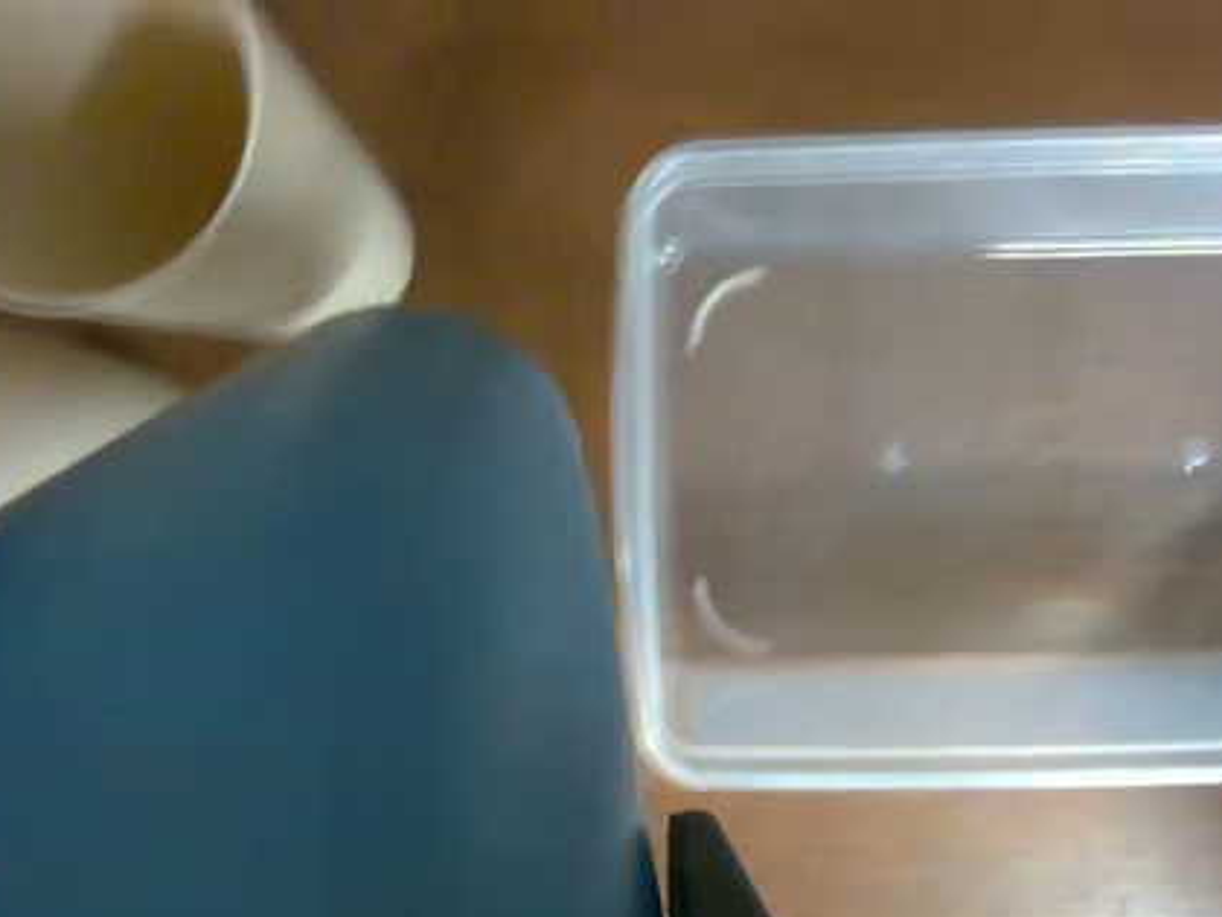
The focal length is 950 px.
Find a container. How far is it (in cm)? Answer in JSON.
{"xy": [1040, 379], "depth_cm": 36.3}
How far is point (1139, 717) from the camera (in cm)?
37.4
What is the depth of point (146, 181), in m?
0.277
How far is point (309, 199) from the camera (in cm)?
23.3
